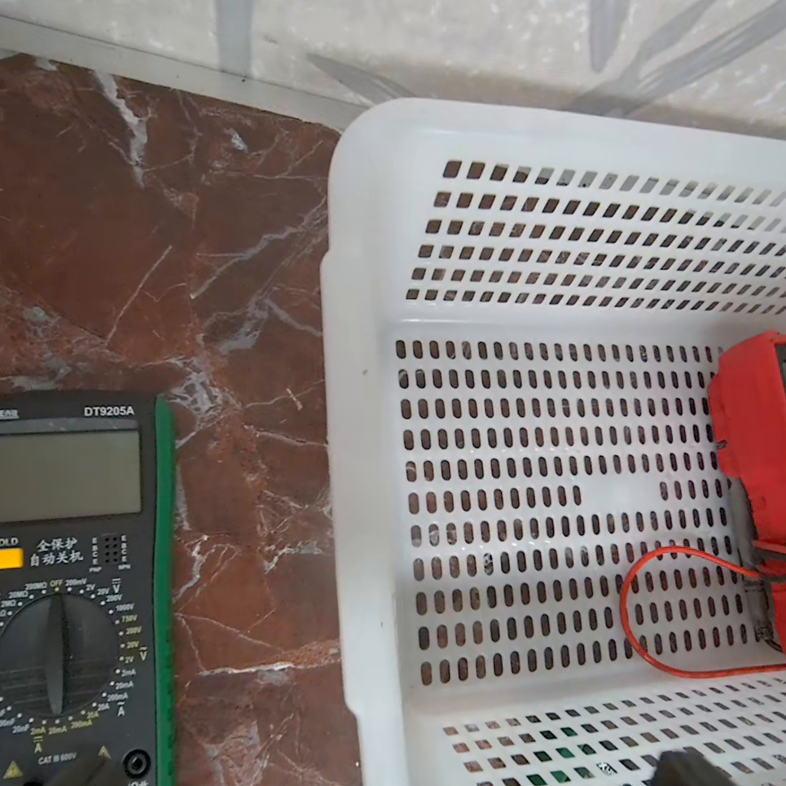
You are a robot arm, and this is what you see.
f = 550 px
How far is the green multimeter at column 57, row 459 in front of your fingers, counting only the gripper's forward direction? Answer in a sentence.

The approach-axis offset between the TCP and the green multimeter at column 57, row 459 is 148 mm.

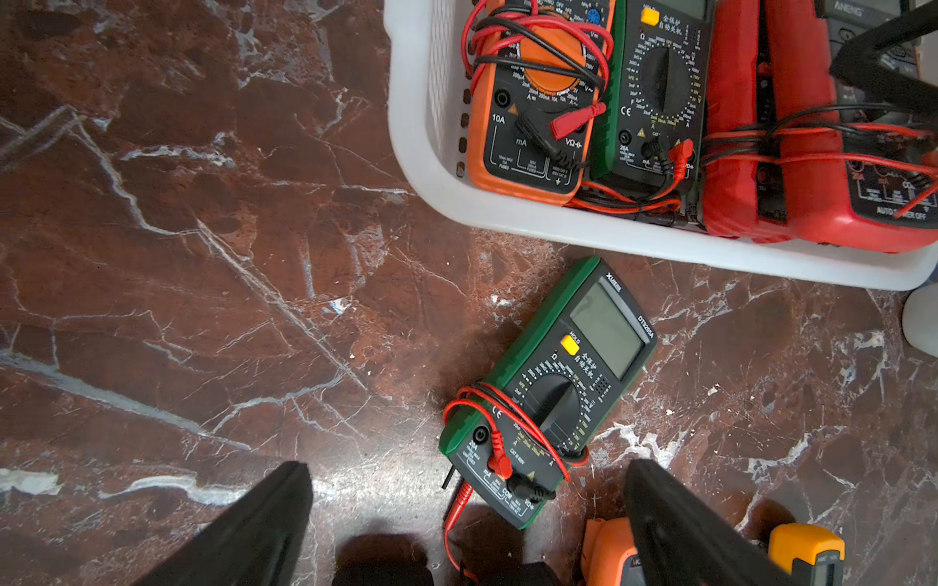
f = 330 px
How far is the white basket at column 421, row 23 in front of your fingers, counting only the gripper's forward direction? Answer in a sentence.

The approach-axis offset between the TCP and the white basket is 89 mm.

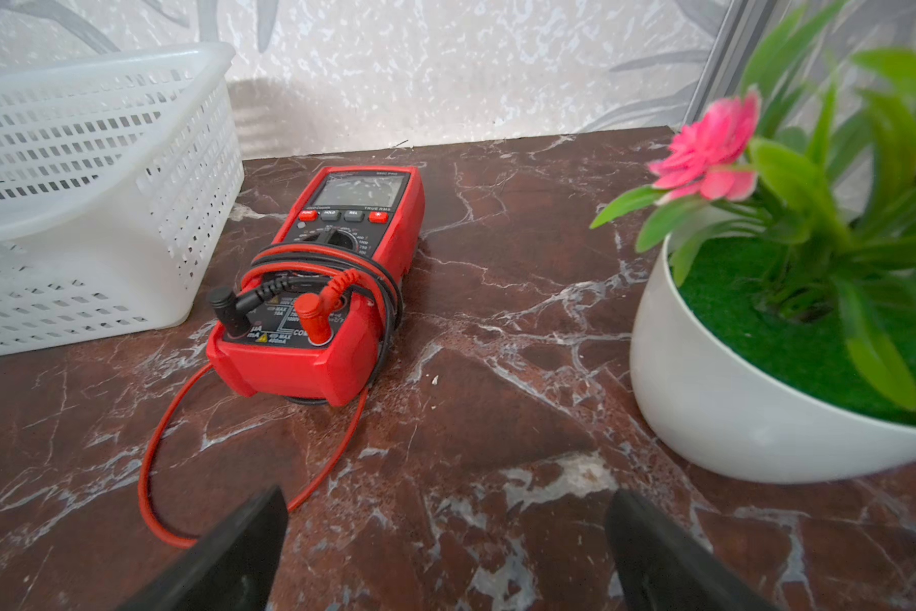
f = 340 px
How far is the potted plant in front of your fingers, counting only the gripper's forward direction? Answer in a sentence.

The approach-axis offset between the TCP and the potted plant is 40 mm.

